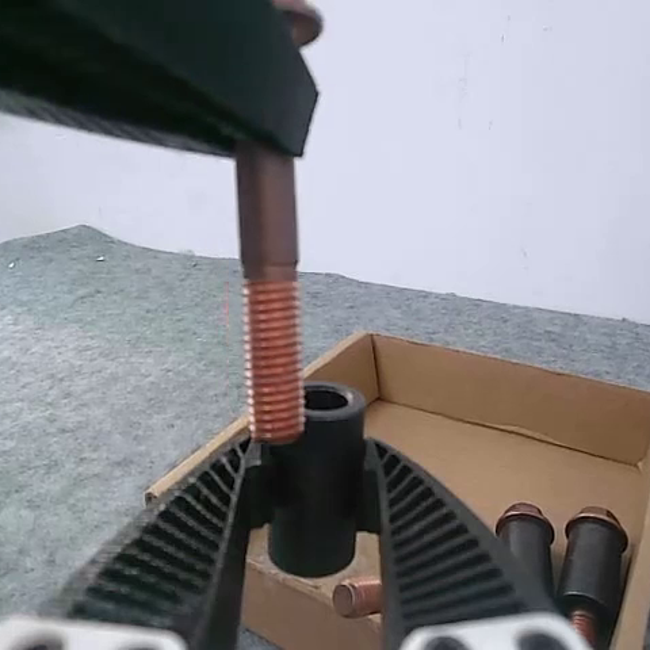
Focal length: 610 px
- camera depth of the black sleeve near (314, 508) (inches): 4
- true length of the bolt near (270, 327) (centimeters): 5
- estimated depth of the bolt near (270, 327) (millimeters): 96
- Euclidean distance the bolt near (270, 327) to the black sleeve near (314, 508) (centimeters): 4
